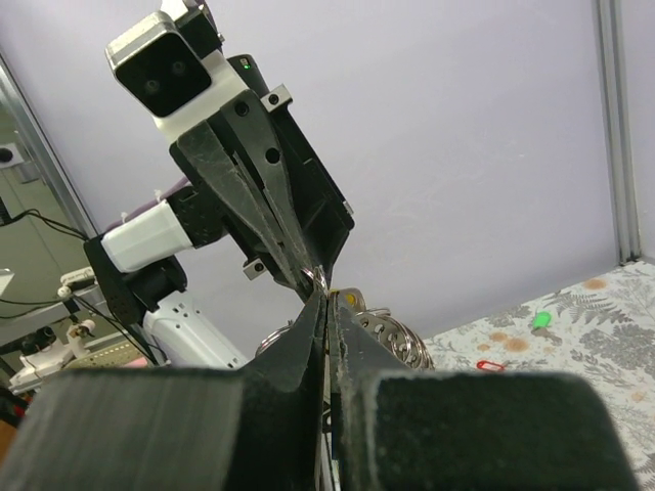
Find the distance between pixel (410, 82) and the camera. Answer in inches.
Somewhere near 28.5in.
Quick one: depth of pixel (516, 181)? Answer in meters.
Depth: 0.802m.
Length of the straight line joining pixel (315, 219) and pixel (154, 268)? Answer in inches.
Straight line: 14.5in.
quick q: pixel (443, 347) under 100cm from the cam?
Yes.
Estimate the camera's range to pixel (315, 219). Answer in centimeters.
Around 23.4cm.
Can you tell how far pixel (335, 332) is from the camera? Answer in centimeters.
Around 10.3cm.
